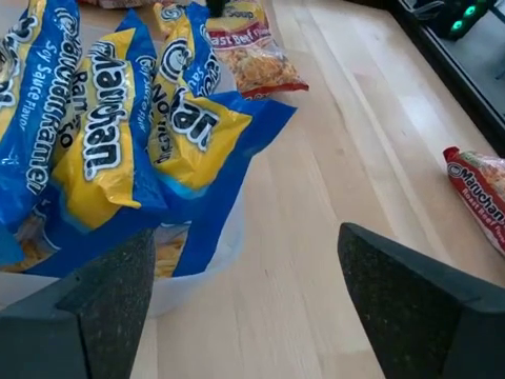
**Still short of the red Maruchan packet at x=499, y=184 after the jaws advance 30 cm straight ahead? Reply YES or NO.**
NO.

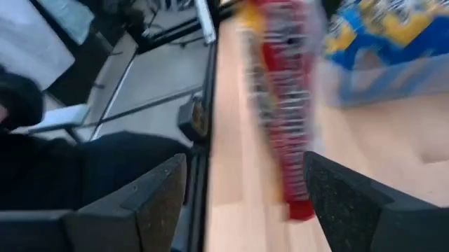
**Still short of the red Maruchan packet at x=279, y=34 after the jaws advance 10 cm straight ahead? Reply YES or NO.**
NO.

